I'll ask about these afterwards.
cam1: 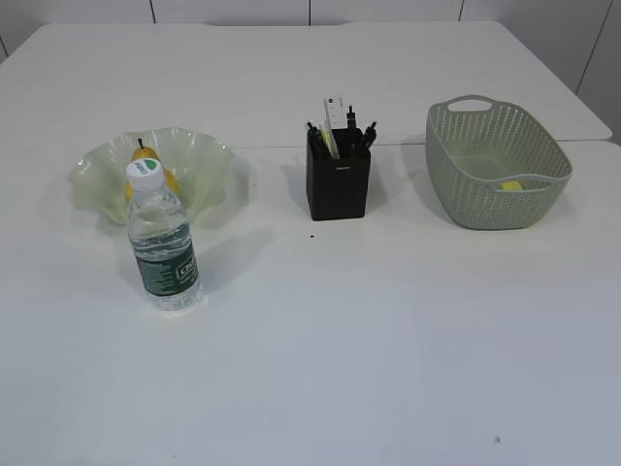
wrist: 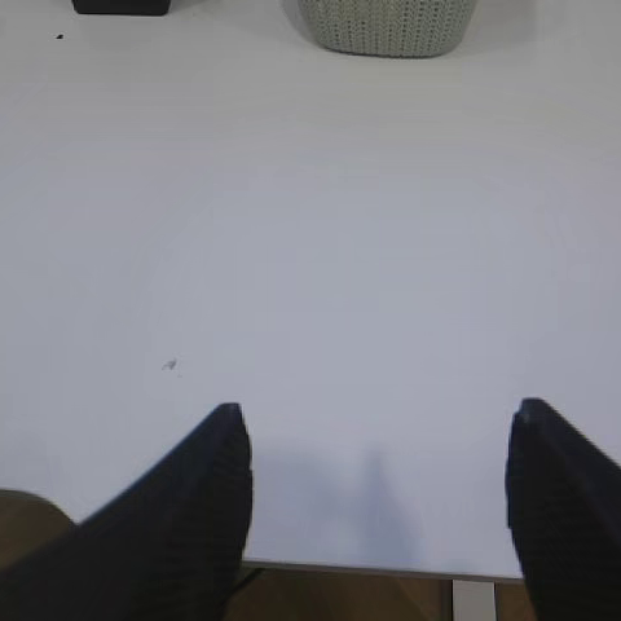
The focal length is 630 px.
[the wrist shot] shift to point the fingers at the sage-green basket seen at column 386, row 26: right 16 mm / up 53 mm
